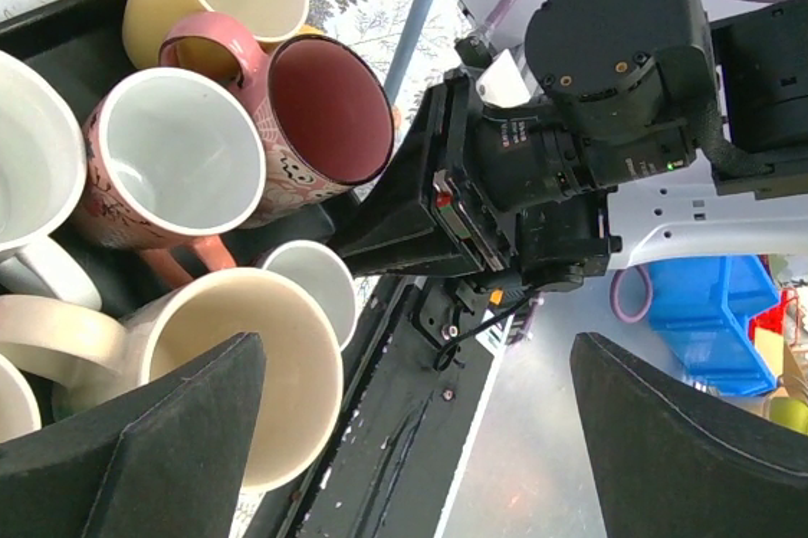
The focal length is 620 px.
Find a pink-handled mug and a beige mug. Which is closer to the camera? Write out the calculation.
Pink-handled mug: at (306, 88), depth ≈ 34.7 cm
Beige mug: at (65, 343), depth ≈ 21.8 cm
Depths: 21.8 < 34.7
Closer to the camera: beige mug
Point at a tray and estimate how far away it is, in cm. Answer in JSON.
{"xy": [65, 38], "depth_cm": 35.4}
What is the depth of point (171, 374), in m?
0.111
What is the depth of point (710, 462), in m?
0.078
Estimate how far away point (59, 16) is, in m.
0.338
